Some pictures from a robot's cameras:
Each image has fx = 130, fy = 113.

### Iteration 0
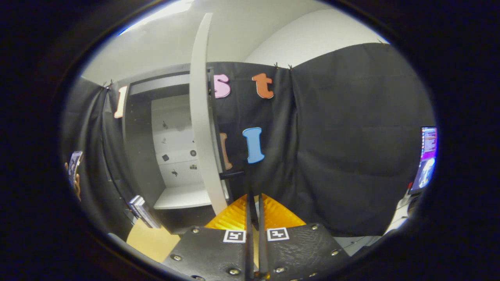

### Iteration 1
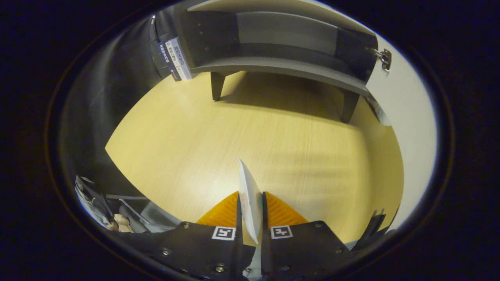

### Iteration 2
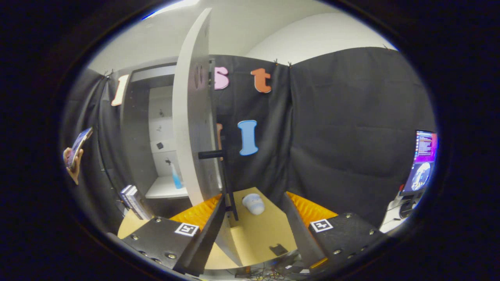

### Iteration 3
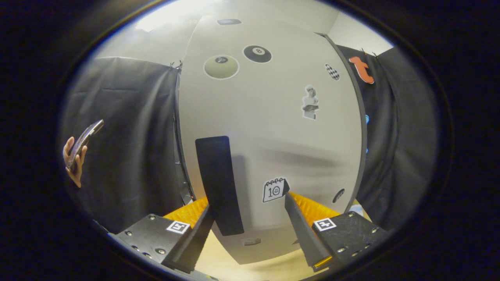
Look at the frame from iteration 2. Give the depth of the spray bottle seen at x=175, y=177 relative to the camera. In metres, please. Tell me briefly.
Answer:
Looks like 0.487 metres.
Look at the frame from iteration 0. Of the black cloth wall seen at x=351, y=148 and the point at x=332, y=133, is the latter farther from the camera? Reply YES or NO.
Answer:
YES
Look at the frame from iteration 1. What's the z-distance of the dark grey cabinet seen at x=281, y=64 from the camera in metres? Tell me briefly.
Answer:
0.180 metres.
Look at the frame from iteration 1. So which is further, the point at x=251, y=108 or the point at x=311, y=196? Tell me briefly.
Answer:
The point at x=251, y=108 is further.
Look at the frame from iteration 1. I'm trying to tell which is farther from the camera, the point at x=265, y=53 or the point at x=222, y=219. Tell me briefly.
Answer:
the point at x=265, y=53
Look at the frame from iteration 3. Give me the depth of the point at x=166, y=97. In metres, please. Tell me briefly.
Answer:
The camera is 0.701 metres from the point at x=166, y=97.
